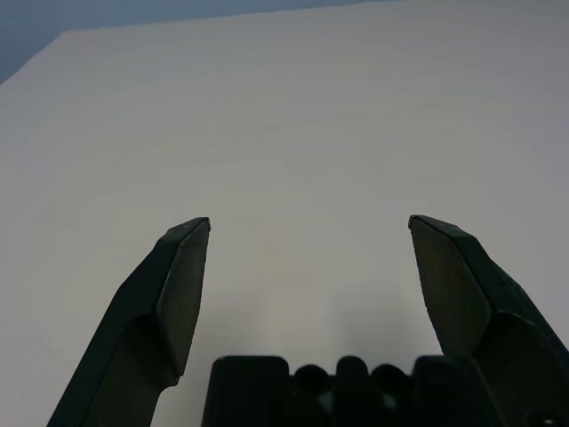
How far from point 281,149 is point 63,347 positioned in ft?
0.686

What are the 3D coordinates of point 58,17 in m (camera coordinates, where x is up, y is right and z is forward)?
(0.317, -0.362, 0.558)

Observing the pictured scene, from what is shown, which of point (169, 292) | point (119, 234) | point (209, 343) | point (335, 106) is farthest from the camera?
point (335, 106)

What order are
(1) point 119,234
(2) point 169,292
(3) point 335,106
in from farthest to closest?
1. (3) point 335,106
2. (1) point 119,234
3. (2) point 169,292

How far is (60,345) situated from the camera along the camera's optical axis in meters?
0.179

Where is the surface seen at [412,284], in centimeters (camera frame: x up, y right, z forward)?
(-3.8, 7.1, 19.4)

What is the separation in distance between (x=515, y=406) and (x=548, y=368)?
0.013 metres

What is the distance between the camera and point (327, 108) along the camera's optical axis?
1.143 ft

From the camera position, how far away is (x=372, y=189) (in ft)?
0.856

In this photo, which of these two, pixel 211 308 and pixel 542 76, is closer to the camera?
pixel 211 308

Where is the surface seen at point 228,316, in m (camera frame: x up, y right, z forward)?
(-0.052, -0.029, 0.182)

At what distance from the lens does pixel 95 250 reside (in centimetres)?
22.6

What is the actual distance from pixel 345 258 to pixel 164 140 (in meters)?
0.209

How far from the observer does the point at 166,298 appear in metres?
0.080

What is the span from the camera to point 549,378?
0.210ft

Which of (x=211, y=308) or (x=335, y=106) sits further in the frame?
(x=335, y=106)

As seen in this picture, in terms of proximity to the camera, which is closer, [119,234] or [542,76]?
[119,234]

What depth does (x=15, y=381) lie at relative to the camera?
170 millimetres

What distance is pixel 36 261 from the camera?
0.732 feet

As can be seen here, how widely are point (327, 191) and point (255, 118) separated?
12.7 cm

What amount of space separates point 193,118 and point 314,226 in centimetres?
19.0

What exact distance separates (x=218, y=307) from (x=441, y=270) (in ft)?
0.406

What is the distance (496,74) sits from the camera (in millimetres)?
379
